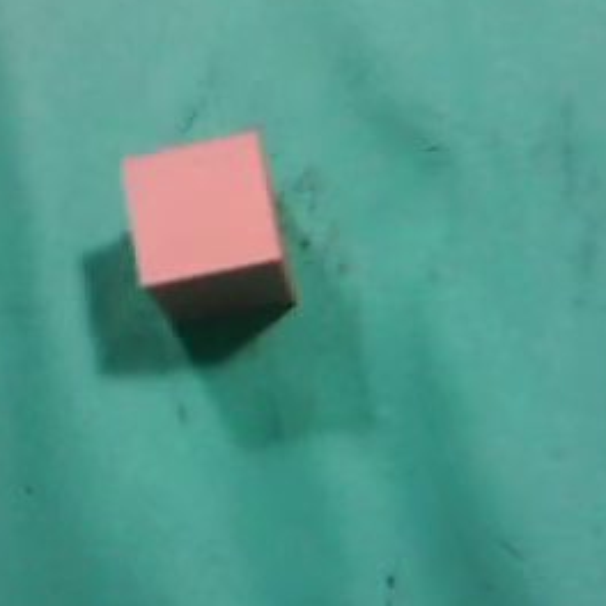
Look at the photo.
What's the grasp width for the cube block seen at (203, 205), in cm? Roughly is fine.
Answer:
3
From the camera, how far is the cube block seen at (203, 205), in cm? Roughly is fine.
Answer:
24
